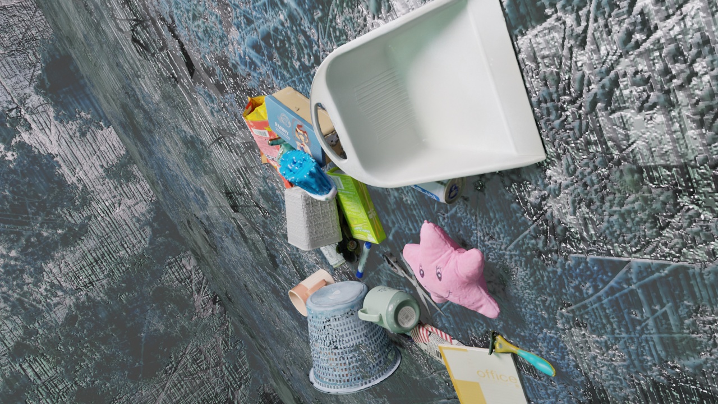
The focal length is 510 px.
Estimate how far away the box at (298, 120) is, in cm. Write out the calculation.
Opposite edges: (265, 97), (341, 152)
Physical size parallel to the image plane ≈ 17.7 cm
Size in the image = √((341 − 265)² + (152 − 97)²) = 94 px
Distance = focal length × physical size ÷ size in the image = 510 × 17.7 ÷ 94 = 96.0 cm
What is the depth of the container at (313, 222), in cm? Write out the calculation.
Opposite edges: (302, 189), (302, 250)
Physical size parallel to the image plane ≈ 12.3 cm
Size in the image = 250 − 189 = 61 px
Distance = focal length × physical size ÷ size in the image = 510 × 12.3 ÷ 61 = 102.8 cm
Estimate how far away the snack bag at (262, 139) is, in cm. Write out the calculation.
Opposite edges: (254, 97), (285, 187)
Physical size parallel to the image plane ≈ 21.3 cm
Size in the image = √((285 − 254)² + (187 − 97)²) = 95 px
Distance = focal length × physical size ÷ size in the image = 510 × 21.3 ÷ 95 = 114.3 cm
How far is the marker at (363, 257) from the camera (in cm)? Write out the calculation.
Opposite edges: (368, 242), (357, 278)
Physical size parallel to the image plane ≈ 8.3 cm
Size in the image = √((368 − 357)² + (278 − 242)²) = 38 px
Distance = focal length × physical size ÷ size in the image = 510 × 8.3 ÷ 38 = 111.4 cm
